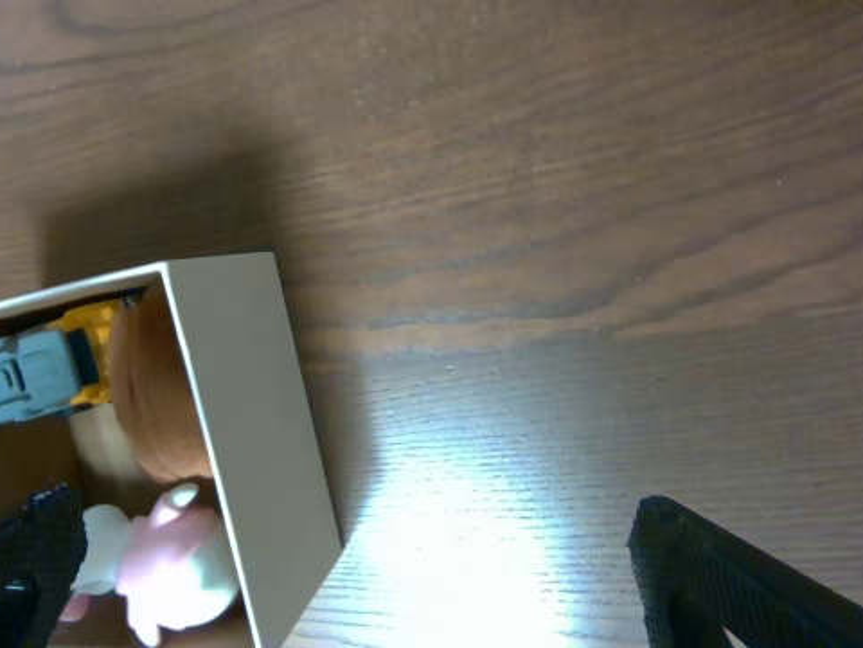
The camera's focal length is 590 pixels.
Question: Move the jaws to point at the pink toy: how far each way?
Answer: 100 millimeters to the left / 164 millimeters down

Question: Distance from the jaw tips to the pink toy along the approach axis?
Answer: 150 millimeters

